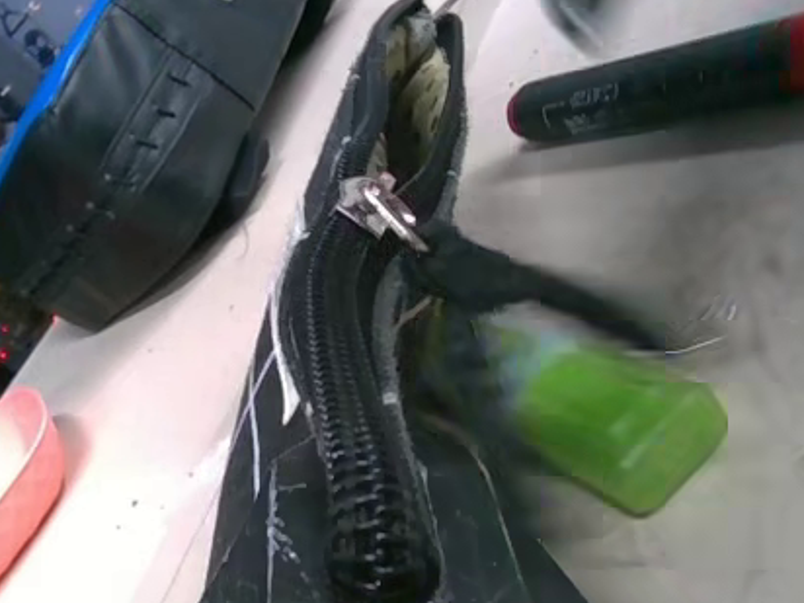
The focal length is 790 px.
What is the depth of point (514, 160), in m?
0.25
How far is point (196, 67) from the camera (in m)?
0.43
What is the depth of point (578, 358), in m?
0.15
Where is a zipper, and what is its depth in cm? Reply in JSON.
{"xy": [356, 365], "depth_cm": 7.8}
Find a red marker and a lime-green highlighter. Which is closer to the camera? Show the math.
Red marker: pixel (680, 77), depth: about 18.9 cm
Lime-green highlighter: pixel (613, 408), depth: about 13.9 cm
Comparison: 13.9 < 18.9
Answer: lime-green highlighter
